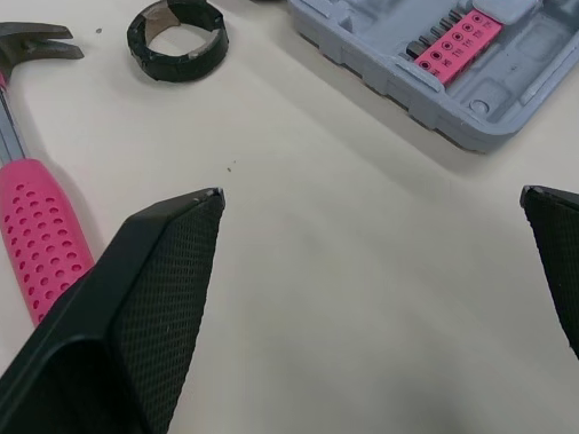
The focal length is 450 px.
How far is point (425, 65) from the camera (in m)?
0.180
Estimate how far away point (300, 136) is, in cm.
17.7
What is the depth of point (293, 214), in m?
0.160
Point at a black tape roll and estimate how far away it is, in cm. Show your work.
Position in the image: (174, 12)
Endpoints: (130, 49), (225, 30)
Apparent size = √((225 − 130)² + (49 − 30)²) = 97 px
Physical size ≈ 4.0 cm
Distance = focal length × physical size / apparent size = 450 × 4.0 / 97 = 18.6 cm
